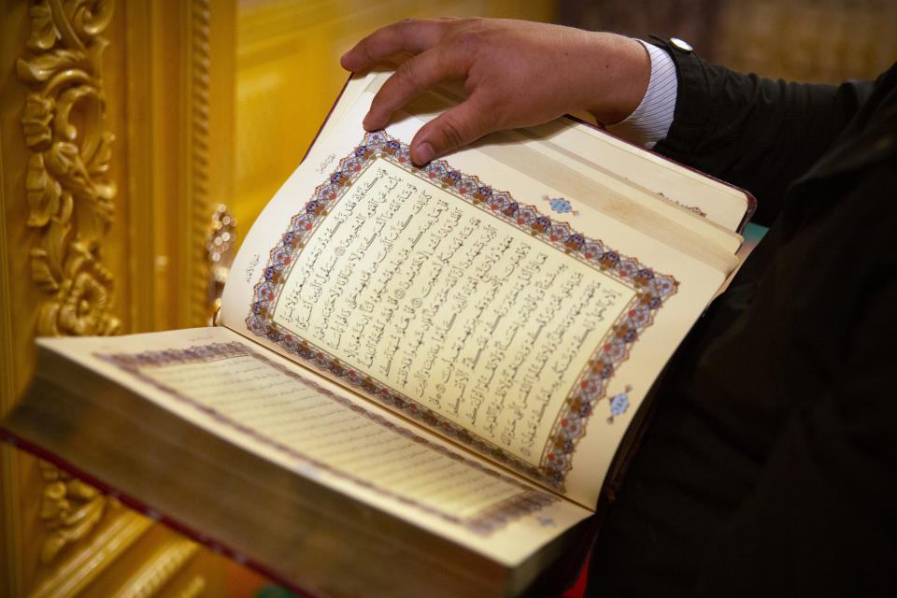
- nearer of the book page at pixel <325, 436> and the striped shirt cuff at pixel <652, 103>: The book page
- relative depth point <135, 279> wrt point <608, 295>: 33 centimeters
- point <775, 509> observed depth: 50 centimeters
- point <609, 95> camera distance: 70 centimeters
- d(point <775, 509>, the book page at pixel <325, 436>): 21 centimeters
